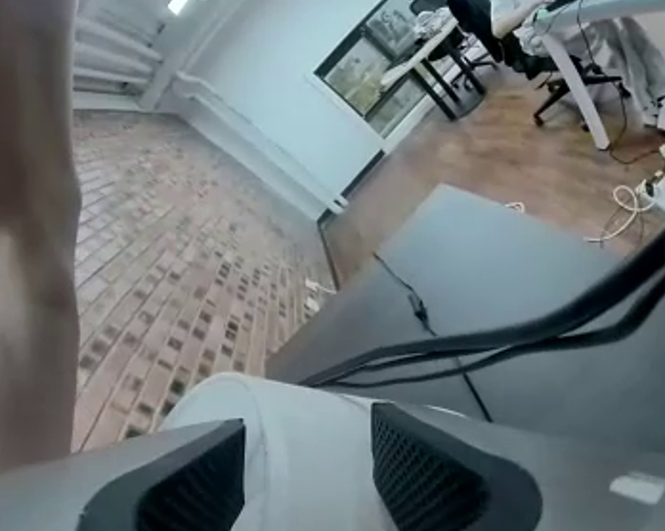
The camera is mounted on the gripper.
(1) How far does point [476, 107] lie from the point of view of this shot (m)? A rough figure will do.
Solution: 2.36 m
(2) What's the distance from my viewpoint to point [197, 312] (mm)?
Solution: 991 mm
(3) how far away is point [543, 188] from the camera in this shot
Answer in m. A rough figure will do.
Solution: 1.36 m
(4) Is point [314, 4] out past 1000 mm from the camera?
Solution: Yes
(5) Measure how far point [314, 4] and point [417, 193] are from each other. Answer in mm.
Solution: 2397 mm
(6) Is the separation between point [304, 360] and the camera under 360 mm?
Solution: No
